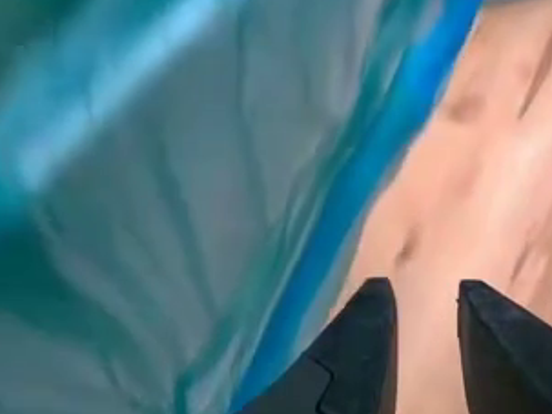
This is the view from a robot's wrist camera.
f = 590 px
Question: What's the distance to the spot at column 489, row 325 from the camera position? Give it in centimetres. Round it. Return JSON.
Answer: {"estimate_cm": 8}

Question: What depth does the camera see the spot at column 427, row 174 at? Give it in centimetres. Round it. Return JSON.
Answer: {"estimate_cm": 41}

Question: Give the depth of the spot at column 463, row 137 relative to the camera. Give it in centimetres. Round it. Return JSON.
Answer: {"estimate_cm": 42}

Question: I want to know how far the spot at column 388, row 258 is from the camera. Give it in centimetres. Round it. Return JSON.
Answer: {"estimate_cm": 39}

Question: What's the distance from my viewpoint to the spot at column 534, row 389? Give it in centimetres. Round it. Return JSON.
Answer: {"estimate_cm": 6}

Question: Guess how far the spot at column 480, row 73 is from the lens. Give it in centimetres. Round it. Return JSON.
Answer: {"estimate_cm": 45}

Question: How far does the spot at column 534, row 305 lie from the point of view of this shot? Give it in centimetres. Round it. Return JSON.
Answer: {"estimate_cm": 36}

